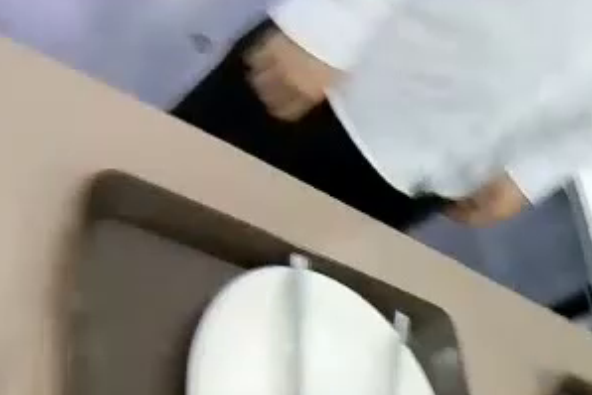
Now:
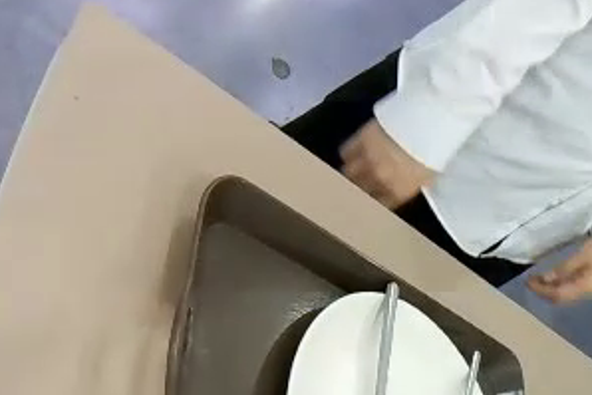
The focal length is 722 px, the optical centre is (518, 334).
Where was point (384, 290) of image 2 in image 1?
[290, 263]
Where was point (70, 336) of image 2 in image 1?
out of view
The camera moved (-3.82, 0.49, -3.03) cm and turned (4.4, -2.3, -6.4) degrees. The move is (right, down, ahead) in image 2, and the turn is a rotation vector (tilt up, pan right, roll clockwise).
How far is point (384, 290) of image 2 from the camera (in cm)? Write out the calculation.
Same point in image 1: (290, 263)
Lens distortion: too large to triangulate
Estimated depth ≈ 56.6 cm
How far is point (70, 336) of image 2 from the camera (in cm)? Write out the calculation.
Same point in image 1: out of view, so can't triangulate
Estimated depth ≈ 32.7 cm
